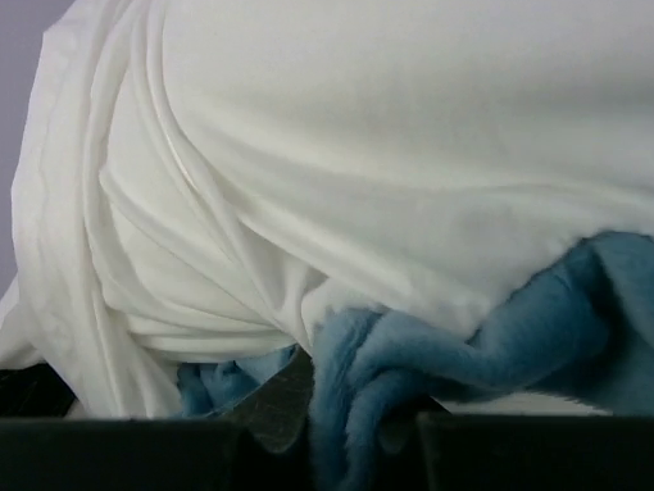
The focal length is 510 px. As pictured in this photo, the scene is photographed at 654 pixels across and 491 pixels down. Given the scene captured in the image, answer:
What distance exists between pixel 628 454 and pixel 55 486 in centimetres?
3.5

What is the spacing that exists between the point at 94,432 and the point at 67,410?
0.882ft

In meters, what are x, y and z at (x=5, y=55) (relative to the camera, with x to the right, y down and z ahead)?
(-0.469, -0.277, 0.754)

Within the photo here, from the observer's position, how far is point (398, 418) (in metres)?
0.078

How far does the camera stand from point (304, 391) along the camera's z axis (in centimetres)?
9.2

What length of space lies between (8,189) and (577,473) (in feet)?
2.836

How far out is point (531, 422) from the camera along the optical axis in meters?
0.031

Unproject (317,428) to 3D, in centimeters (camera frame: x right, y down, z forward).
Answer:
(-0.2, 2.9, 7.9)

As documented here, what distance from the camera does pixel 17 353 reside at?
0.786ft

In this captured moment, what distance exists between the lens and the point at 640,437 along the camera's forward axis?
0.031 metres

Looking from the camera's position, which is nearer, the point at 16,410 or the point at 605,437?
the point at 605,437

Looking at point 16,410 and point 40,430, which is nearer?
point 40,430

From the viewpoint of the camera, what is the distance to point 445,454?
0.031 meters

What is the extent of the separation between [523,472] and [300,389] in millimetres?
67

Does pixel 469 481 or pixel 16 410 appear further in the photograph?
pixel 16 410

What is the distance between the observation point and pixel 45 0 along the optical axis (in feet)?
2.623

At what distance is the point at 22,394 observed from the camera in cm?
24.6
